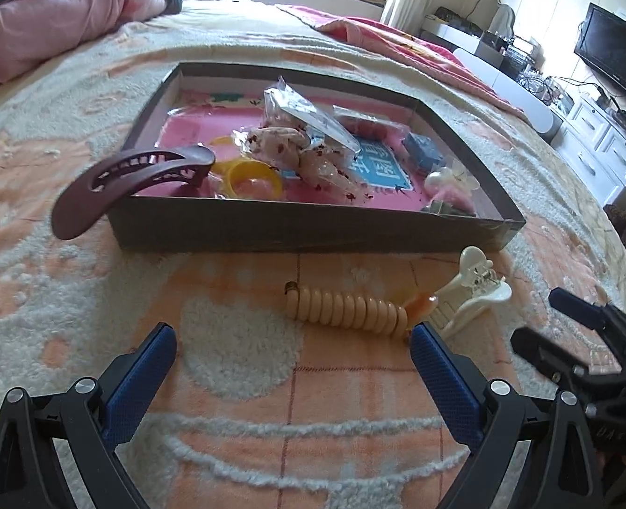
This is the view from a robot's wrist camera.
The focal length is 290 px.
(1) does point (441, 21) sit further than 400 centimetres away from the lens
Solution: No.
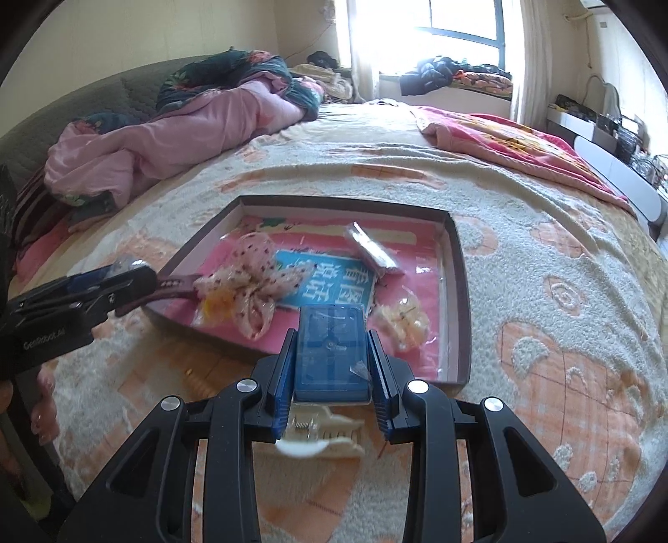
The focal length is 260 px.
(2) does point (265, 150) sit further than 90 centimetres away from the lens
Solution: No.
